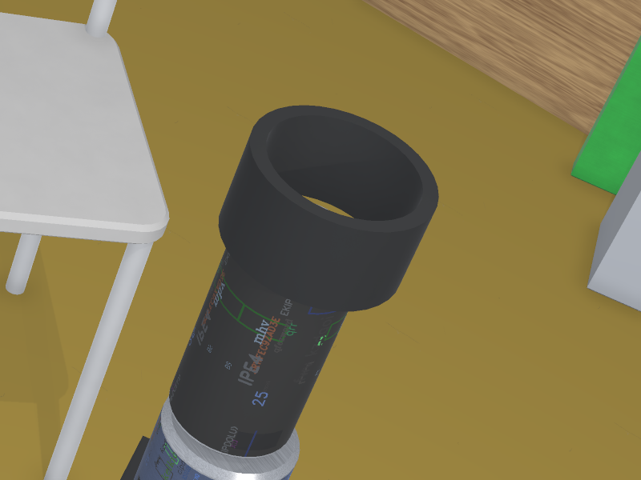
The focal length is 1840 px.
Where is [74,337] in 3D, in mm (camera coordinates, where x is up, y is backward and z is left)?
(-140, -2646, 354)

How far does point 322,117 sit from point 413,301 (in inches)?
83.92

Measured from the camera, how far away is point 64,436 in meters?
2.35

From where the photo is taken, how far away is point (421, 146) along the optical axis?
11.026ft

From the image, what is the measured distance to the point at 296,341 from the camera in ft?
2.85

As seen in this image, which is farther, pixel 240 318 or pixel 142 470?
pixel 142 470

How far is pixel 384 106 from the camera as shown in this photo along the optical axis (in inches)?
134.83

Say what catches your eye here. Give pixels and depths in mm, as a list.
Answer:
- can [249,366]: 877 mm

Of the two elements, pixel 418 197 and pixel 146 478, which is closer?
pixel 418 197

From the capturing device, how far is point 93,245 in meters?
2.82

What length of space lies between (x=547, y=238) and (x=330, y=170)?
7.913 feet

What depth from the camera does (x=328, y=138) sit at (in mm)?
875

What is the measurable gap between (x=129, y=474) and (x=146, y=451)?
199mm

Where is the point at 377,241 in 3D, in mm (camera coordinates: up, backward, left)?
(-1, -811, -25)

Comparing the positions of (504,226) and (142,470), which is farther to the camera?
(504,226)

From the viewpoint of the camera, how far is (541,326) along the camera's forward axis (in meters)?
3.05

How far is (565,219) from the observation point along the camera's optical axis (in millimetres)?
3331

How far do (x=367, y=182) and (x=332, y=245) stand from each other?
8.2cm
